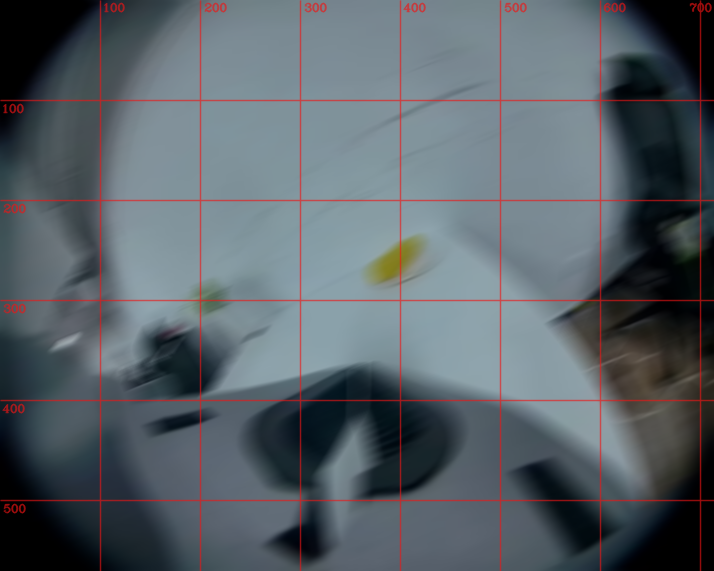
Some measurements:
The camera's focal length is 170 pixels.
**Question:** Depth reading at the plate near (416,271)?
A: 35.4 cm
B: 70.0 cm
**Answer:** A

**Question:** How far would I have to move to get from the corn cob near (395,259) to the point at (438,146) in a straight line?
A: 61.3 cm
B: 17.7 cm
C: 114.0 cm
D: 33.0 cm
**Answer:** D

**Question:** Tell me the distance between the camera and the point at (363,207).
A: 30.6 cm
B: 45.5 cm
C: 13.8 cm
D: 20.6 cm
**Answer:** B

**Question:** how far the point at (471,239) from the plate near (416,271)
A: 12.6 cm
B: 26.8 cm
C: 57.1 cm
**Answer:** B

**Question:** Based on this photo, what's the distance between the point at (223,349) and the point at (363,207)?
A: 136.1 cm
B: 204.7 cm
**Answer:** A

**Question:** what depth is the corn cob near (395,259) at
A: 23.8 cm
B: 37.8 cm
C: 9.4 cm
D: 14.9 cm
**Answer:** B

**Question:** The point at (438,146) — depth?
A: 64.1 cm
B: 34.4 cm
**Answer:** B

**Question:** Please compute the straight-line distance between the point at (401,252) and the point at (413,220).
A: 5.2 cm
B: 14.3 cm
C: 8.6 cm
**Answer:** B

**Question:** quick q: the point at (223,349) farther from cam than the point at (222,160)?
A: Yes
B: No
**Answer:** A

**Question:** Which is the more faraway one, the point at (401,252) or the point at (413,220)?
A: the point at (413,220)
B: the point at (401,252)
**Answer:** A

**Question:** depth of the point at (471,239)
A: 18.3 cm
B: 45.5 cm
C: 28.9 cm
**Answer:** B

